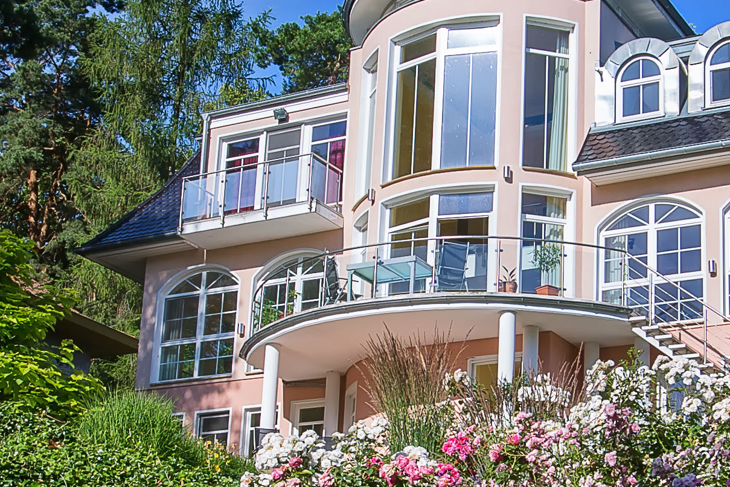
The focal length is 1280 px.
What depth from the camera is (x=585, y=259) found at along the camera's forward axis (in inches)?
683

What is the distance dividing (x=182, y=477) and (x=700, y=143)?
9300 mm

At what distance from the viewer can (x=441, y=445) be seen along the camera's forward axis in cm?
907

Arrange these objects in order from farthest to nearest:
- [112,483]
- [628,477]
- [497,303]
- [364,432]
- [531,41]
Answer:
[531,41]
[497,303]
[112,483]
[364,432]
[628,477]

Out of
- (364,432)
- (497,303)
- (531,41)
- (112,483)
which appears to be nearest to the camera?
(364,432)

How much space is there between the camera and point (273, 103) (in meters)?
22.3

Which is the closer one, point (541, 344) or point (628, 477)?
point (628, 477)

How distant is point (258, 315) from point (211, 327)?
1.24 metres

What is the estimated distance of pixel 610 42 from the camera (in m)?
18.9

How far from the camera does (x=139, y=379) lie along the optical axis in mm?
21604

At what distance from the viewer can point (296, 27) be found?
112 ft

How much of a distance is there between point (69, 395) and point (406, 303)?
194 inches

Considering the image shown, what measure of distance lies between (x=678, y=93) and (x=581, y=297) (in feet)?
11.0

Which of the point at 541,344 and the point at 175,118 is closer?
the point at 541,344

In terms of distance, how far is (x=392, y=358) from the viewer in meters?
13.1

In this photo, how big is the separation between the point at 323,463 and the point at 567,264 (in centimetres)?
1101

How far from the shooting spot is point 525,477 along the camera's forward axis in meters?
6.34

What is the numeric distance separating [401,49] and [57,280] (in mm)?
12712

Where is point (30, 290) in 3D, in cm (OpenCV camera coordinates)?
(-500, 70, 1965)

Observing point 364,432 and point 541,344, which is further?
point 541,344

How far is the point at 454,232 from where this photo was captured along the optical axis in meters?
17.9

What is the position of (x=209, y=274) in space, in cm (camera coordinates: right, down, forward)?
(-255, 49, 2142)

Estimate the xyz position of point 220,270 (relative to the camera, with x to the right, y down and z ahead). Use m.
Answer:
(-2.37, 0.43, 21.28)
